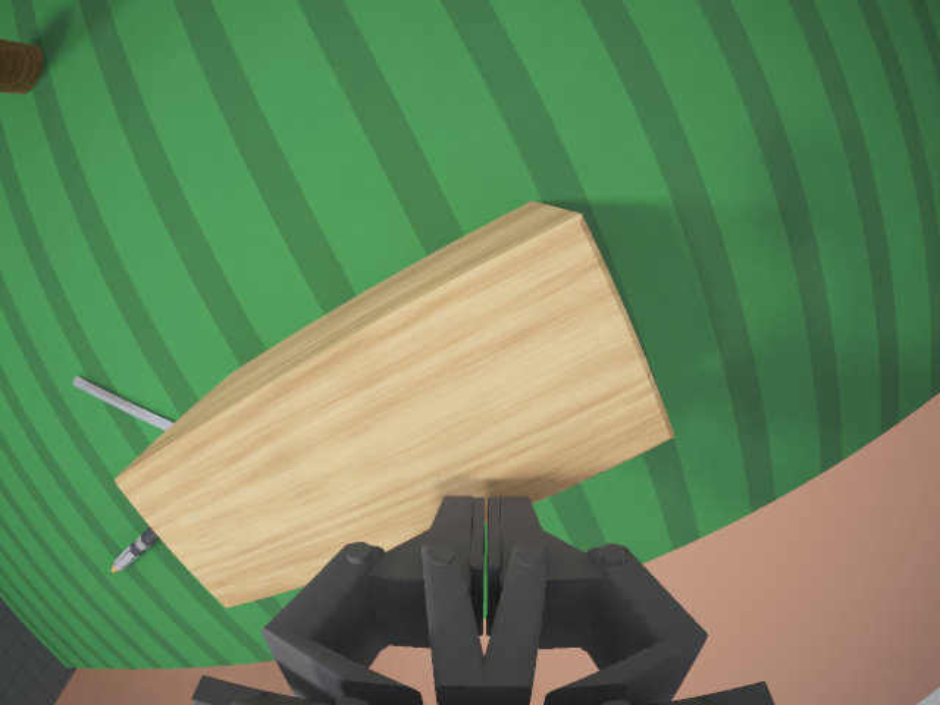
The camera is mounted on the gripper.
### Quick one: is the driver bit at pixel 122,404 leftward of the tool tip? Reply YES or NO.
YES

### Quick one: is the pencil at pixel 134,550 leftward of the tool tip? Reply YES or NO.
YES

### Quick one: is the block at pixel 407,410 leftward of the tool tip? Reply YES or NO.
YES

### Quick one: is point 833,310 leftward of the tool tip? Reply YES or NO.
NO

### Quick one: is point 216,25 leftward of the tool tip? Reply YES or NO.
YES

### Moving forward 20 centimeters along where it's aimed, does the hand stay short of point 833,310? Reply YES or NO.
NO

